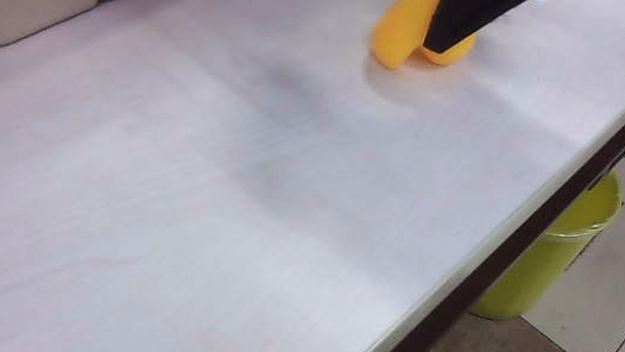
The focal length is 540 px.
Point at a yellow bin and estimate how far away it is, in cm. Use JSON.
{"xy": [517, 290], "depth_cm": 93.2}
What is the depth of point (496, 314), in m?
0.998
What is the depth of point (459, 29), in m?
0.241
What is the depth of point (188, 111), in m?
0.250
